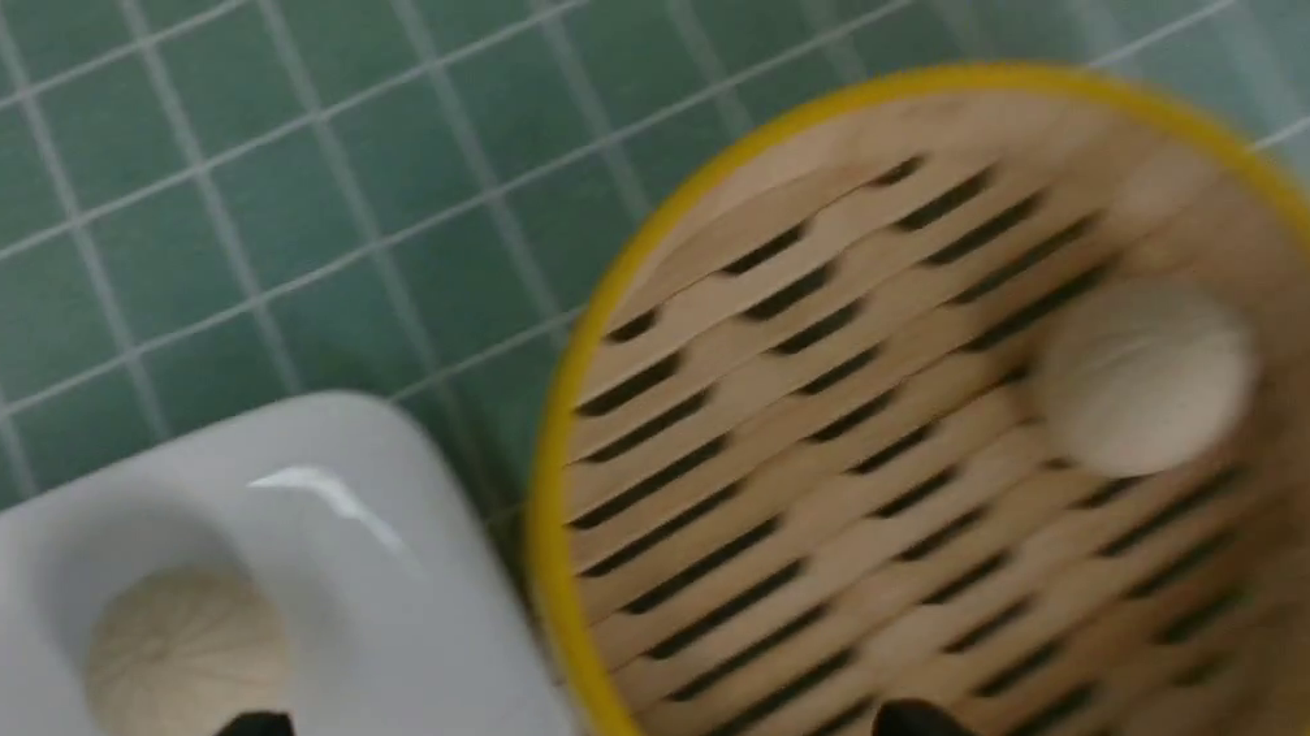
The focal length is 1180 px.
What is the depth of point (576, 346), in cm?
29.9
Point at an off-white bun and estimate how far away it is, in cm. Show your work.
Pixel: (185, 667)
Endpoints: (91, 709), (274, 610)
Span in the image = √((274 - 91)² + (709 - 610)²) = 208 px
Physical span ≈ 5.1 cm
Distance from the camera = focal length × physical span / span in the image = 1180 × 5.1 / 208 = 28.9 cm
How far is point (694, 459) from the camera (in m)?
0.336
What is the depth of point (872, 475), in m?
0.334
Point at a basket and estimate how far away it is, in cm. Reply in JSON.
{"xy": [826, 544], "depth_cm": 32.9}
